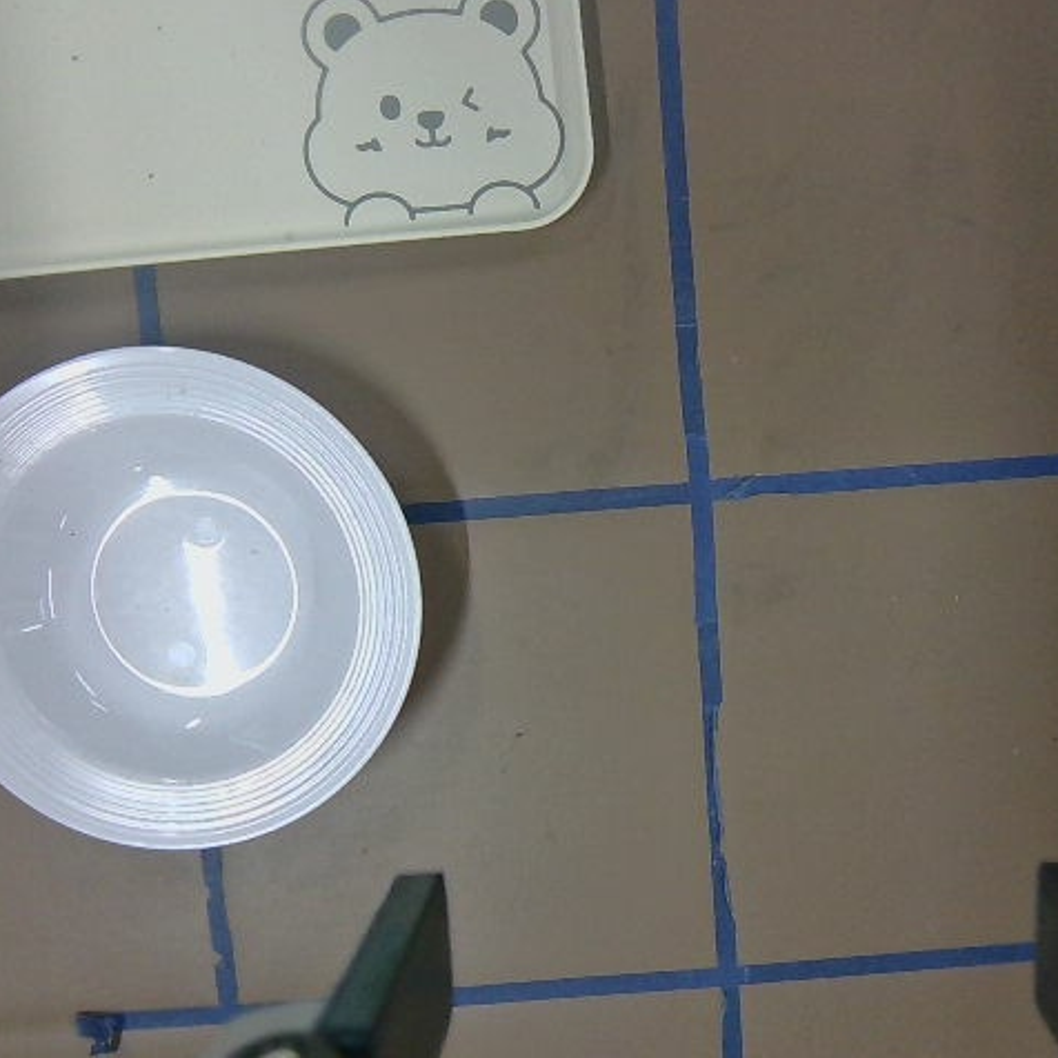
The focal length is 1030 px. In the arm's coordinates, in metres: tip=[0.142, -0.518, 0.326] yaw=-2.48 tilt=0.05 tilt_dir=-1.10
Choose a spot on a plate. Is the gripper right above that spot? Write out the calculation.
Plate: at (183, 619)
Where the gripper would land: (682, 617)
Error right in the image ~ -0.232 m
Error up in the image ~ 0.005 m
Image right, in the arm's axes = (cos(yaw), sin(yaw)) = (cos(-2.48), sin(-2.48)) = (-0.789, -0.614)
Image up, in the arm's axes = (-sin(yaw), cos(yaw)) = (0.614, -0.789)
Move = error right * image right + error up * image up = -0.232 * (-0.789, -0.614) + 0.005 * (0.614, -0.789) = (0.186, 0.139) m
New position = tip + move = (0.142, -0.518) + (0.186, 0.139) = (0.328, -0.379) m
Distance to move = sqrt(0.186**2 + 0.139**2) = 0.232 m
Lined up (within 0.02 m)? 0.232 >= 0.02, so no
